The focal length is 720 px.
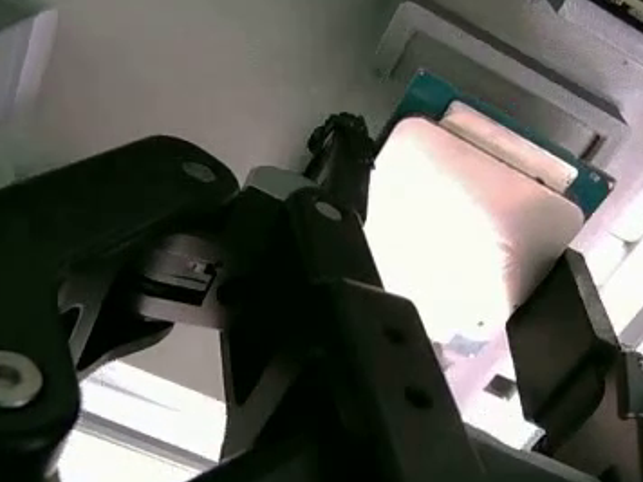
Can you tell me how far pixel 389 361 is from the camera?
3.29 inches

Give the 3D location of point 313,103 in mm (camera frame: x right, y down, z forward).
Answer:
(-2, -33, 173)

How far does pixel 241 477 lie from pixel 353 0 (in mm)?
117

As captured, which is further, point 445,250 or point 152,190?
point 445,250

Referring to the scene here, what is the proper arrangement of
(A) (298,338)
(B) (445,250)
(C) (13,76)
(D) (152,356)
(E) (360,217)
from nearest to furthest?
(A) (298,338), (E) (360,217), (B) (445,250), (C) (13,76), (D) (152,356)

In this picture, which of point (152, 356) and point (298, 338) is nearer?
point (298, 338)

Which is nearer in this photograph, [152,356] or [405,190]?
[405,190]

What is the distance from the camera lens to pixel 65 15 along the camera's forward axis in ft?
0.559

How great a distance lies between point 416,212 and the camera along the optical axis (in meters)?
0.142

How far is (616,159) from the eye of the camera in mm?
167

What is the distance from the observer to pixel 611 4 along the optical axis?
0.131m

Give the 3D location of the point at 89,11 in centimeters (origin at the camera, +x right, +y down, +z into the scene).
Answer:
(-5.2, -5.2, 16.9)

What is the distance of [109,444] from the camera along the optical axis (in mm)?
250

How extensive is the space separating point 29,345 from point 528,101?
4.54 inches

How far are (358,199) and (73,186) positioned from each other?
1.95 inches

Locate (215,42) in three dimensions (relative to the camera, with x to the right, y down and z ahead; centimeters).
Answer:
(-2.4, -4.5, 16.9)

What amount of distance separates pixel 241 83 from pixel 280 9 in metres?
0.020

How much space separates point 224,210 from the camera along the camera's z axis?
4.31 inches

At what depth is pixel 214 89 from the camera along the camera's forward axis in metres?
0.174

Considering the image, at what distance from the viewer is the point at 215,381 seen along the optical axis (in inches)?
8.73

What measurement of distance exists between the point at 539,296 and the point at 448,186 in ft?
0.107

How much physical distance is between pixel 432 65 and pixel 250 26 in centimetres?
4.3

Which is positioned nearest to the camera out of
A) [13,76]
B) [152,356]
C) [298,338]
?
[298,338]
